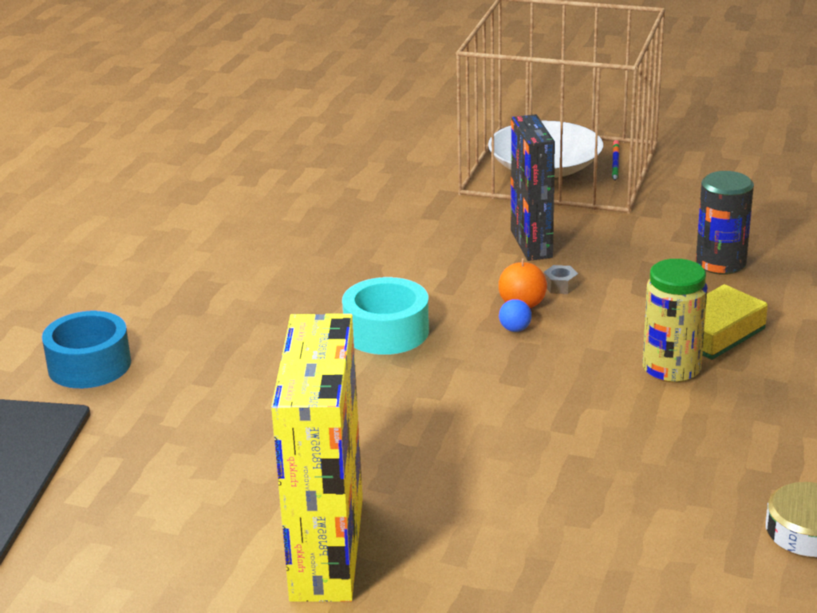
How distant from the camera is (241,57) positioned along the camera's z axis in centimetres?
272.0

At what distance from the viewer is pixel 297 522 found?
1416mm

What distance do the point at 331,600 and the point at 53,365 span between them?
0.526 m

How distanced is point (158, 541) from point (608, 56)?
1442 millimetres

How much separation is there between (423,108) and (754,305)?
82.2 cm

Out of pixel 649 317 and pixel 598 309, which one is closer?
pixel 649 317

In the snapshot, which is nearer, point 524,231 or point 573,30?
point 524,231

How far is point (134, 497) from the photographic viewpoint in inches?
63.57

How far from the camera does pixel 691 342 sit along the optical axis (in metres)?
1.743

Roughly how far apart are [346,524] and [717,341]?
0.597m

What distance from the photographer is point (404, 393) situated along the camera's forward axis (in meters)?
1.770

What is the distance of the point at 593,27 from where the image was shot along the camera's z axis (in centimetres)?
279.6

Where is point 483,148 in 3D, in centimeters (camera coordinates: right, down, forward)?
(11.5, -24.3, 235.1)

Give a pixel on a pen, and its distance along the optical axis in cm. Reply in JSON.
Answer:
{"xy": [615, 160], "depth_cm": 227.8}

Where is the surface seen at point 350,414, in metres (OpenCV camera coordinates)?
(-0.055, 0.104, 1.461)

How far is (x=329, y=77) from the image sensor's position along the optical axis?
2.626 m

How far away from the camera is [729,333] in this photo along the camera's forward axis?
1815 mm
